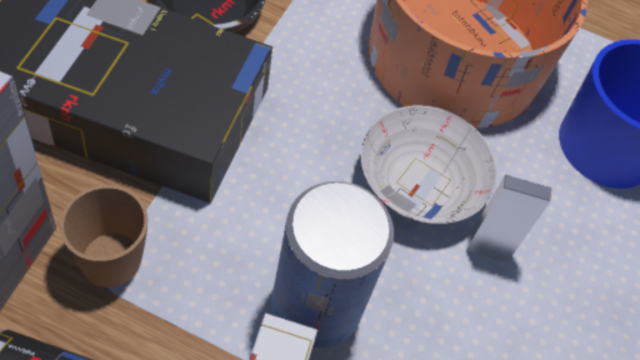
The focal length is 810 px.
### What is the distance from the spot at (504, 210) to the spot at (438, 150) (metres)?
0.11

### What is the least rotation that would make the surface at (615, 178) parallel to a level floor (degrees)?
87

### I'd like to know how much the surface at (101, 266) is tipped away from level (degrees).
85

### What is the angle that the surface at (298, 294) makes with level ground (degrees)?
90

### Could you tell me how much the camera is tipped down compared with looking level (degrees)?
58

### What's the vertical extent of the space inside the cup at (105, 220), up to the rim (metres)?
0.05

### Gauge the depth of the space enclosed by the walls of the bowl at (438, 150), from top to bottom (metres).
0.03

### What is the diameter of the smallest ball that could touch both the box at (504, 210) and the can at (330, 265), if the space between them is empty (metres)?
0.09

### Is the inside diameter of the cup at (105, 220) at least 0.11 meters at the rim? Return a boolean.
false

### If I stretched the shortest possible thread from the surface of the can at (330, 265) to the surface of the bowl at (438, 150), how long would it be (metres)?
0.05

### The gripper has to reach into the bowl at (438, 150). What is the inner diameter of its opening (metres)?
0.10

